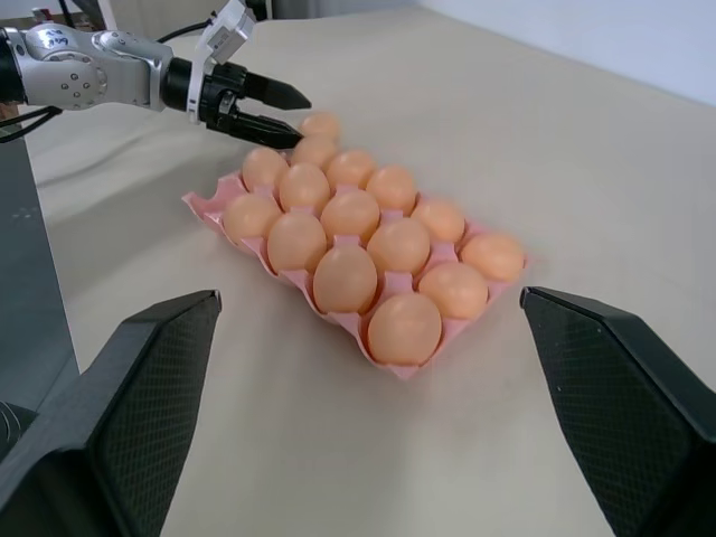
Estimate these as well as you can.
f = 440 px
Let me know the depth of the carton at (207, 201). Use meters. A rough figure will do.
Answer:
0.35 meters from the camera.
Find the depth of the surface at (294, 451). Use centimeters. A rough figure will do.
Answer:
It's roughly 23 centimeters from the lens.
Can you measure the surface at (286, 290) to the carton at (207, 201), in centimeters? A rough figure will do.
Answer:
About 10 centimeters.
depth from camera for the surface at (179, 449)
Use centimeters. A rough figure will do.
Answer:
Looks like 8 centimeters.
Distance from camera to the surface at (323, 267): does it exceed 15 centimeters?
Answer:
Yes
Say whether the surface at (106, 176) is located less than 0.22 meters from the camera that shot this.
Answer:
No
